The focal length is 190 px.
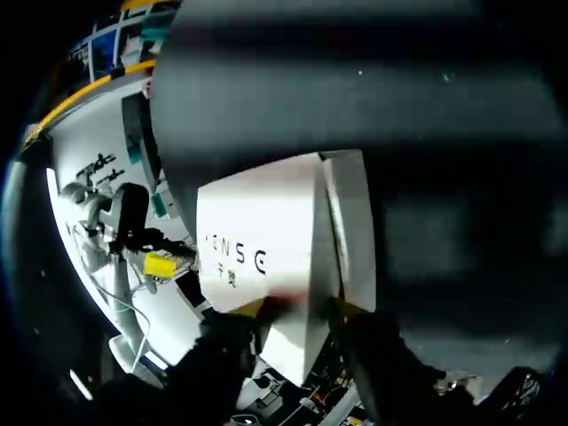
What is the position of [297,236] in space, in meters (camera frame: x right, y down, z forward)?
(0.000, 0.005, 0.100)

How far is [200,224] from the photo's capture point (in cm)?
22.1

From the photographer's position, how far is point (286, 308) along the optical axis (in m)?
0.108

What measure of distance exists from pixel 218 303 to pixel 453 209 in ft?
0.781

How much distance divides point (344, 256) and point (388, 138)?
73 millimetres

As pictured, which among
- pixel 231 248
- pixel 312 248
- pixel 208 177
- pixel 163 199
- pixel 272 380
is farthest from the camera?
pixel 163 199

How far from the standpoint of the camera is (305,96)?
10.6 centimetres

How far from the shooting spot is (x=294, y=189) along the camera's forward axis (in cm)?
10.0

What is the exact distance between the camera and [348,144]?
107 millimetres

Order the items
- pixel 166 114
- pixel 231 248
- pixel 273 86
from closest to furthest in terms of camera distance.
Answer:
pixel 273 86, pixel 231 248, pixel 166 114

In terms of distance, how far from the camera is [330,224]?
3.89 inches

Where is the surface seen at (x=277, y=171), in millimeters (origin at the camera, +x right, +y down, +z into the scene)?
(-12, -34, 108)

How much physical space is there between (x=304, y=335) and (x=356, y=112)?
141 mm

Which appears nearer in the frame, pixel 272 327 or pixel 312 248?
pixel 312 248

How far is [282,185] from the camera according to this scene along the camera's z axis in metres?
0.106

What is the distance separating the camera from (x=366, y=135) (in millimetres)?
96

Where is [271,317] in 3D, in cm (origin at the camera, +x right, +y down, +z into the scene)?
(-1.7, 5.8, 11.0)

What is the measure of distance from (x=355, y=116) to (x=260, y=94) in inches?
3.51

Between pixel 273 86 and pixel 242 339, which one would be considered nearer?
pixel 242 339

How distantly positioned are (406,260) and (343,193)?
2.84 inches

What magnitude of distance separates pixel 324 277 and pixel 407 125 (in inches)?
3.88

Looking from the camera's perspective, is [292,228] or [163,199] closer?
[292,228]

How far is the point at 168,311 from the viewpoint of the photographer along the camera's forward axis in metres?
2.443
